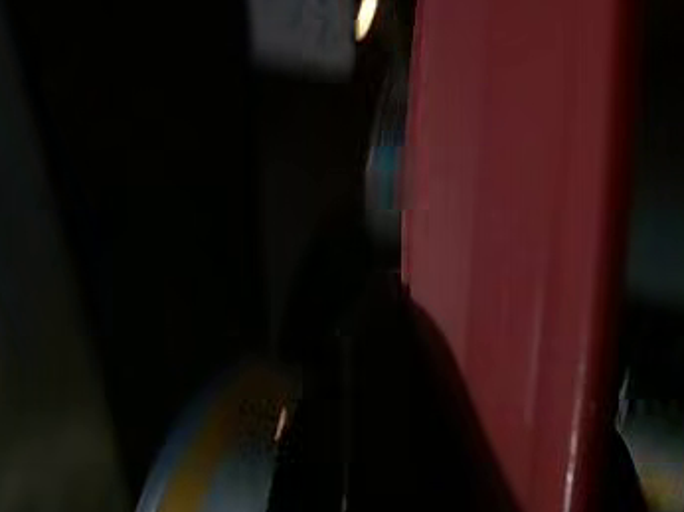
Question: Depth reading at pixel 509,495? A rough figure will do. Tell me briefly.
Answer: It's roughly 7 centimeters from the lens.

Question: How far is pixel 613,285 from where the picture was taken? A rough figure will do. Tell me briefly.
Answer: Looks like 6 centimeters.

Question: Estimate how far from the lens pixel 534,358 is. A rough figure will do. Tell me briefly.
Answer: The camera is 7 centimeters from pixel 534,358.

